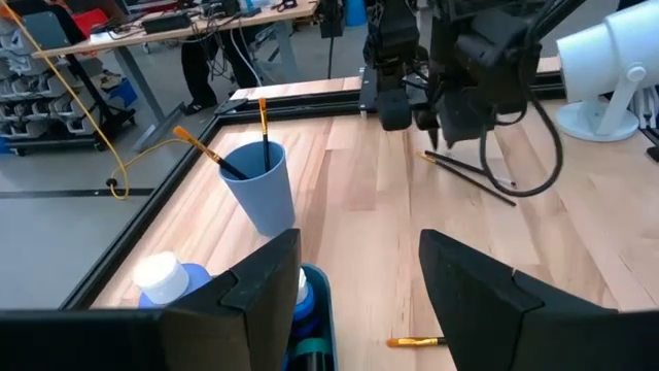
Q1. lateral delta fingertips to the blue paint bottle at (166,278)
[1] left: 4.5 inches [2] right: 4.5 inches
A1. [1]

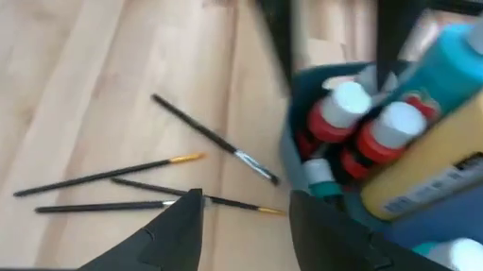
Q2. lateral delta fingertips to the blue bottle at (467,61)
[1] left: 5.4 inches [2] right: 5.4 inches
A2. [2]

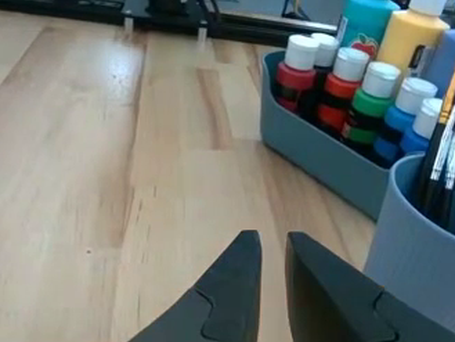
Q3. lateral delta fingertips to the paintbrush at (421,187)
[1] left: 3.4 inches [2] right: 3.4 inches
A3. [2]

